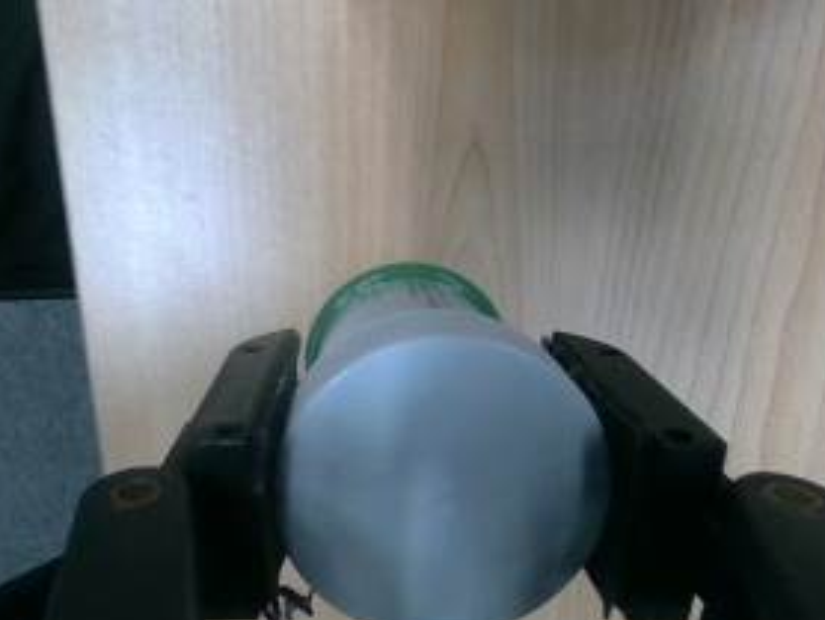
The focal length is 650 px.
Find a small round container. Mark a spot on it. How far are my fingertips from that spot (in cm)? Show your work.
Where the fingertips would meet: pixel (409, 393), depth ≈ 11.2 cm
Small round container: pixel (443, 467), depth ≈ 7.6 cm
Ahead = object depth − fingertip depth = 7.6 − 11.2 = -3.6 cm
Right of the fingertips ≈ 0.1 cm
Down from the fingertips ≈ 0.7 cm
Straight-line distance = √(ahead² + right² + down²) = √((-3.6)² + 0.1² + 0.7²) = 3.7 cm
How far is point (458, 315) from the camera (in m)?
0.080
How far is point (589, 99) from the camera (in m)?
0.196
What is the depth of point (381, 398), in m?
0.075
